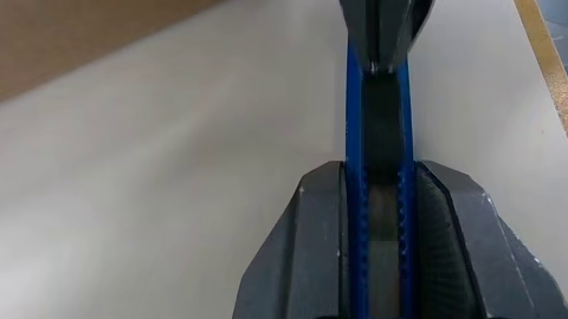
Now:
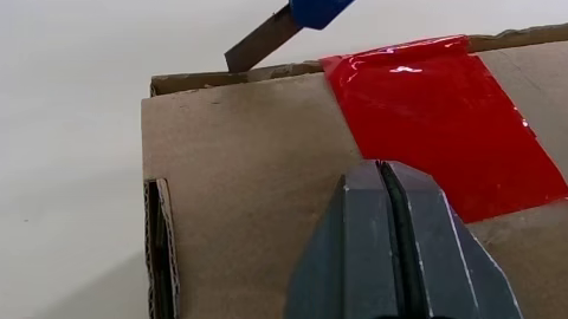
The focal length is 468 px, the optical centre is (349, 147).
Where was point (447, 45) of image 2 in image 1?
out of view
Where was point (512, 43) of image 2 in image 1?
out of view
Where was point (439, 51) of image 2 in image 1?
out of view
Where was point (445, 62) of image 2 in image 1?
out of view
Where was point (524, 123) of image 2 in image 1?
out of view
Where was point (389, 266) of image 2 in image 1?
on the gripper
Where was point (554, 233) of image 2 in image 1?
out of view
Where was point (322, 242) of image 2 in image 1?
on the gripper
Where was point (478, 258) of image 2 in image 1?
on the gripper
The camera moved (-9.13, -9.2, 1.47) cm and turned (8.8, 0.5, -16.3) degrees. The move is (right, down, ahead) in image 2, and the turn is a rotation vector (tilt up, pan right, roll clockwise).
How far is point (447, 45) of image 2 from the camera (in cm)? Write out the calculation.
Match in image 1: out of view, so can't triangulate
Depth by eye ≈ 14.5 cm
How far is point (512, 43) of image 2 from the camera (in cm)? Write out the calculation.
Match in image 1: out of view, so can't triangulate
Depth by eye ≈ 15.2 cm
